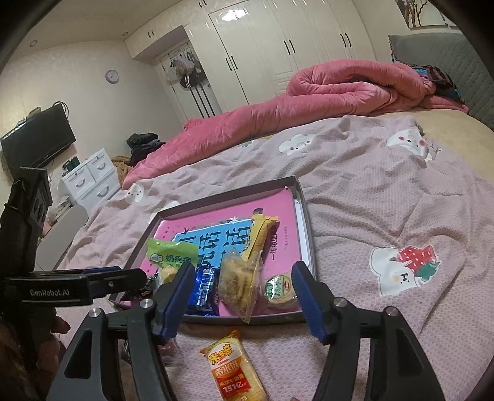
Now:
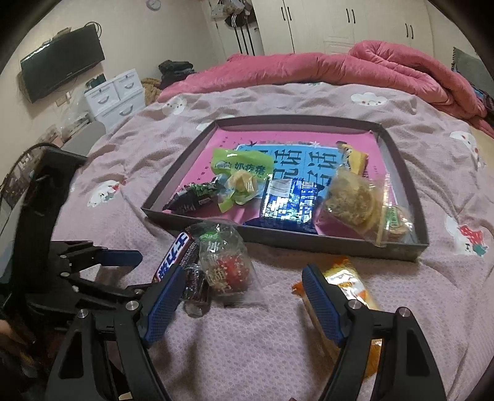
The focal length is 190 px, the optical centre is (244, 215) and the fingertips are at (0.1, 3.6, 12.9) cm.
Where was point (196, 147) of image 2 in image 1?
[145, 241]
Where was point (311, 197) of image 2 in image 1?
[208, 283]
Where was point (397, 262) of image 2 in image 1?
[289, 325]
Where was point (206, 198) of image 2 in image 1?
[146, 291]
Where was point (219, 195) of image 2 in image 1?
[153, 287]
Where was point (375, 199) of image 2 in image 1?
[244, 281]
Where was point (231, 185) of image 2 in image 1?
[160, 279]
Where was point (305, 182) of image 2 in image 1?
[206, 269]
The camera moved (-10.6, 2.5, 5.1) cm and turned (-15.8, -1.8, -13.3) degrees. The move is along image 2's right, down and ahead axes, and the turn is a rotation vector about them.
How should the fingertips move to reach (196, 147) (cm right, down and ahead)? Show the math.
Same point in image 1: (145, 241)
Lens distortion: too large to triangulate
Estimated depth ≈ 29.1 cm
Right of the camera ≈ -8.0 cm
Down from the camera ≈ -11.3 cm
Offset = (right, down, depth) - fingertips = (-8.0, -11.3, 29.1) - (0.1, 3.6, 12.9) = (-8.1, -14.9, 16.2) cm
Is that point where the fingertips would close? no
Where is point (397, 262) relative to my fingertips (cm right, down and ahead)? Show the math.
Same point in image 1: (289, 325)
Lens distortion: too large to triangulate
Estimated depth ≈ 12.6 cm
Right of the camera ≈ 13.7 cm
Down from the camera ≈ 4.2 cm
Offset = (right, down, depth) - fingertips = (13.7, 4.2, 12.6) - (0.1, 3.6, 12.9) = (13.6, 0.6, -0.3) cm
Is that point where the fingertips would close? no
